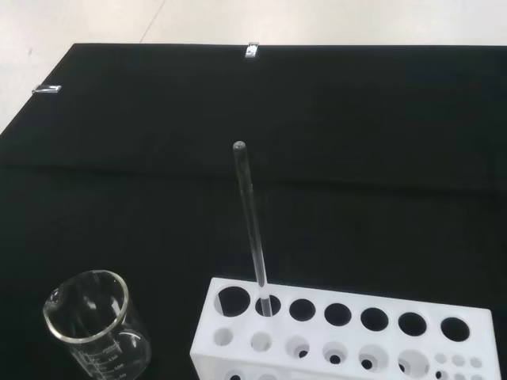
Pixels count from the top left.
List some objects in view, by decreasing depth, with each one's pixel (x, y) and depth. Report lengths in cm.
- glass beaker: [92, 313], 44.3 cm
- white test tube rack: [312, 334], 38.0 cm
- glass stirring rod: [239, 148], 29.9 cm

